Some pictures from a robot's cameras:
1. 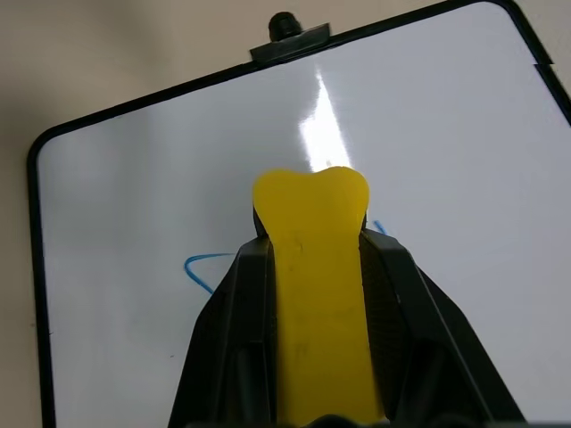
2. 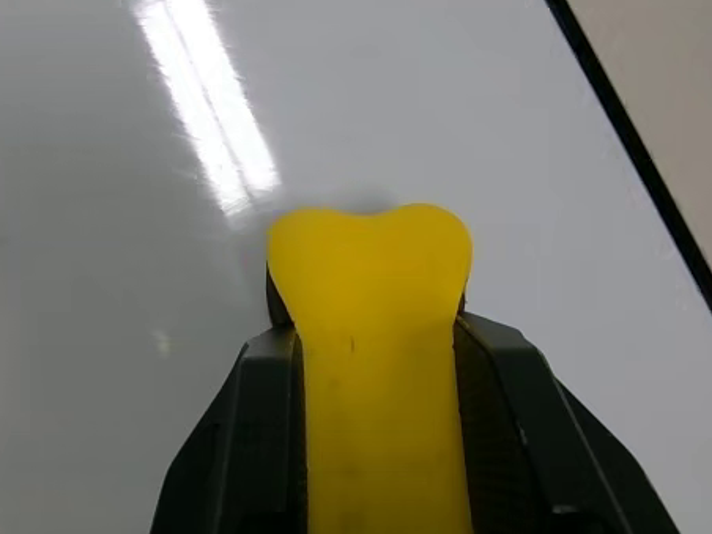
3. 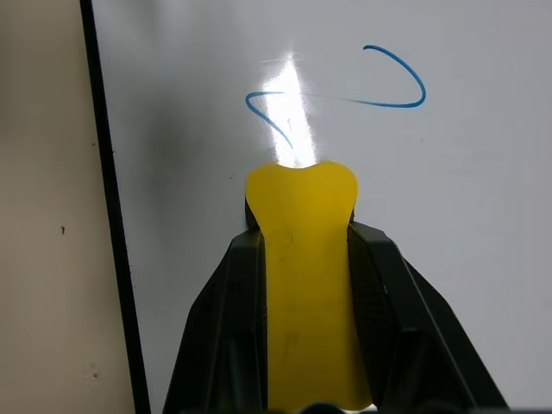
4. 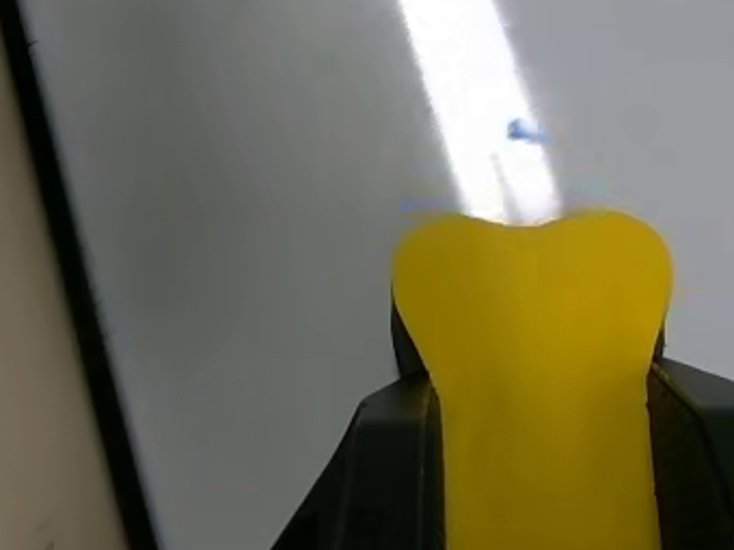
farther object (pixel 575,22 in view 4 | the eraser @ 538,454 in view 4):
pixel 575,22 in view 4
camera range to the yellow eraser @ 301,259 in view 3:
91 mm
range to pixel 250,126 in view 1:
134 mm
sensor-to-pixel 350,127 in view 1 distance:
130 mm
